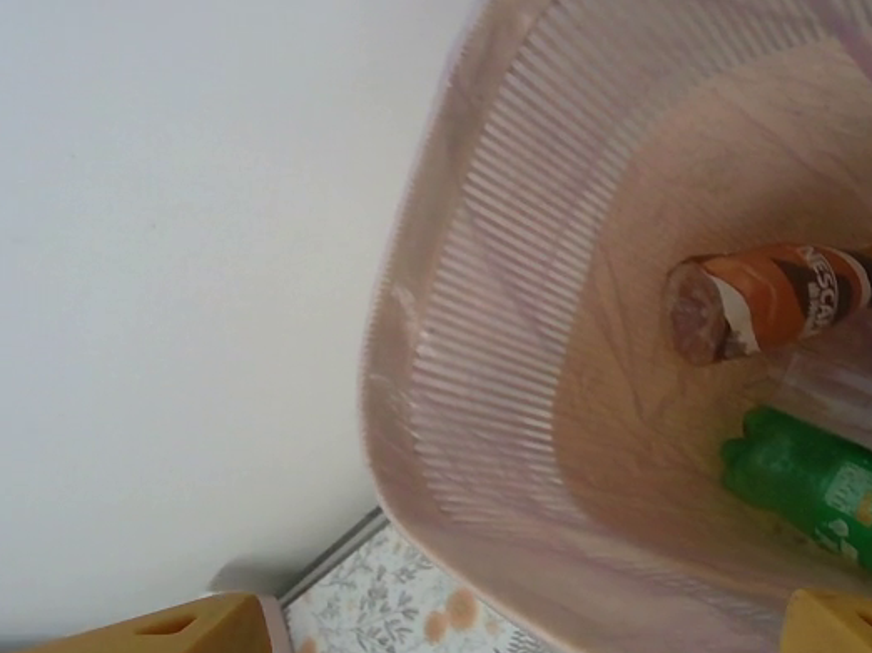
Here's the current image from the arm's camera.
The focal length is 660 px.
**Is the strip of image to the left of the brown bottle @ (787, 296) wider than the strip to its right?**
yes

**If the left half of the photo were blacked out, could you still see the brown bottle @ (787, 296)?**
yes

**With image rows numbered from the top starting at zero, is the row number of the green bottle @ (854, 505) larger than that of the brown bottle @ (787, 296)?**
yes

**To push the green bottle @ (854, 505) aside, should the gripper travel along the right or left part of the frame?**
right

